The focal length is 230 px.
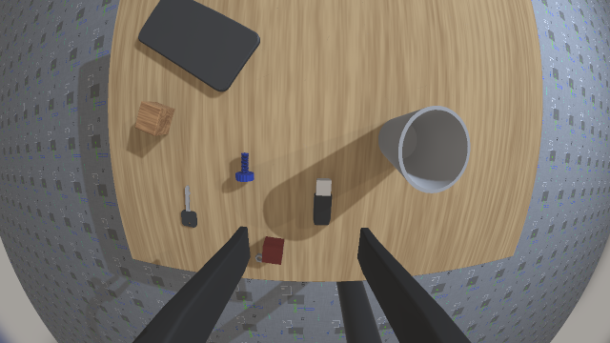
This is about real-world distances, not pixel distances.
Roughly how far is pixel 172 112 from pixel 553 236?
2318mm

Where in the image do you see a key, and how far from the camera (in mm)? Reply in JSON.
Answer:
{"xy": [187, 212], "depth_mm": 251}

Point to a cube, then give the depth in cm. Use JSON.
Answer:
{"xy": [273, 251], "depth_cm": 24.0}

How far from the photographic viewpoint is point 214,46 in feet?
0.670

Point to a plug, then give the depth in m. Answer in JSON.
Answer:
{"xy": [322, 202], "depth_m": 0.236}

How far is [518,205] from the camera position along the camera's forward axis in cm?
25.4

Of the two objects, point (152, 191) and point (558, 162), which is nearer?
point (152, 191)

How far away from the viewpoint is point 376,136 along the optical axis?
23.4cm

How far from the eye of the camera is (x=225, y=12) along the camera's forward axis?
203mm

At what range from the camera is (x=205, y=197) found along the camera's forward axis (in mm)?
249

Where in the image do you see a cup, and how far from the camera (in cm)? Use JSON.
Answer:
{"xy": [427, 147], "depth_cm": 21.2}

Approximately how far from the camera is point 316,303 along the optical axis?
1081 mm

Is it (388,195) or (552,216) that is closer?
(388,195)

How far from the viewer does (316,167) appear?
241 millimetres

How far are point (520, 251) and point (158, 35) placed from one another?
196.6 cm

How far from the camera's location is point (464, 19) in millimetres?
199

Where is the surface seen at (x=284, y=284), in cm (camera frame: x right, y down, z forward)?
(-10.0, 55.1, 105.0)

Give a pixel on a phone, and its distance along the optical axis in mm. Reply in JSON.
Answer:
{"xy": [199, 41], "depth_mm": 202}

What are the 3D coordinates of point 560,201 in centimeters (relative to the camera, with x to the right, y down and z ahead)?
(188.9, 22.2, 97.0)

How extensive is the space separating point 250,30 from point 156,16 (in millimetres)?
124

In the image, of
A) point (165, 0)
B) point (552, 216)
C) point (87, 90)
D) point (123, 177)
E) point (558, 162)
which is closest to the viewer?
point (165, 0)

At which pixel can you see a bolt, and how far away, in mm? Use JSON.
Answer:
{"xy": [245, 170], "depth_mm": 229}

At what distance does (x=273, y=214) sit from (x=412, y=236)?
0.171 metres
